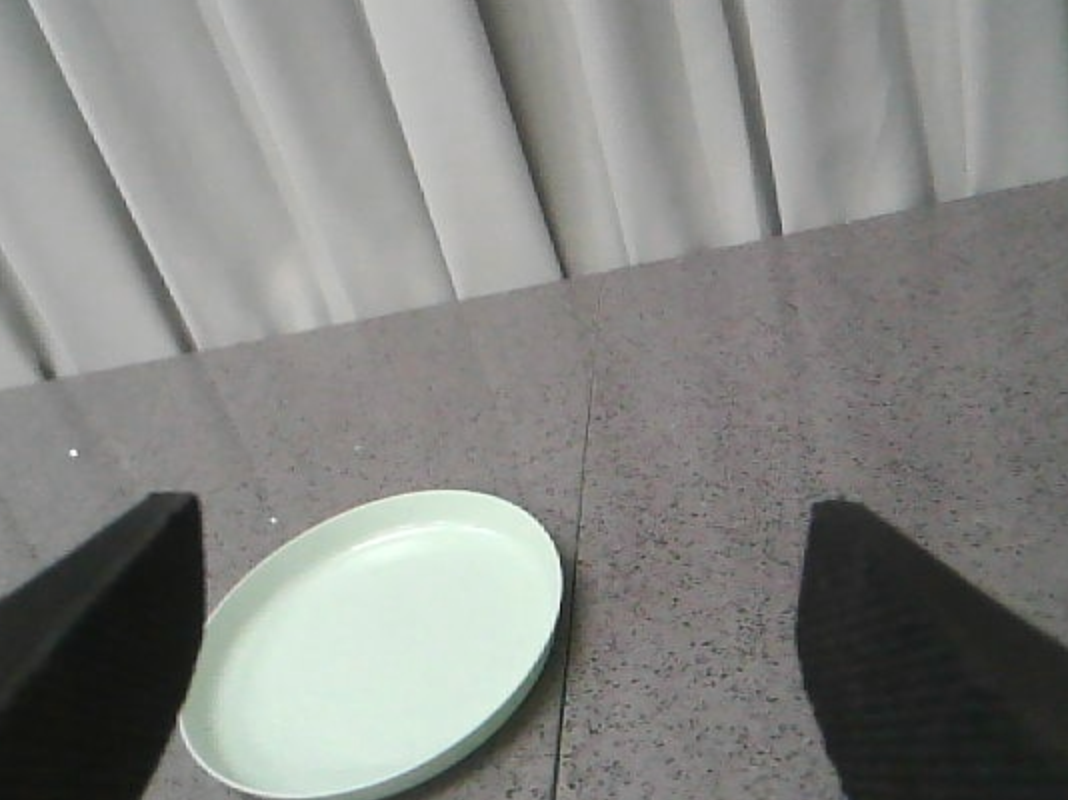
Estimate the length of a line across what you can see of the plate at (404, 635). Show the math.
Physical size ≈ 18.2 cm
Opposite edges: (186, 745), (558, 559)
Size in the image = √((558 - 186)² + (745 - 559)²) = 416 px
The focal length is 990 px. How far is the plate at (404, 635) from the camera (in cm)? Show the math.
Depth = focal length · physical size / size in the image = 990 · 18.2 / 416 = 43.3 cm
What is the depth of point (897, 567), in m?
0.099
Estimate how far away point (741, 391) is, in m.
0.583
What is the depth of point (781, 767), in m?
0.362
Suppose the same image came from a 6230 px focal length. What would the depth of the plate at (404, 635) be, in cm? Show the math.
Depth = focal length · physical size / size in the image = 6230 · 18.2 / 416 = 272.6 cm
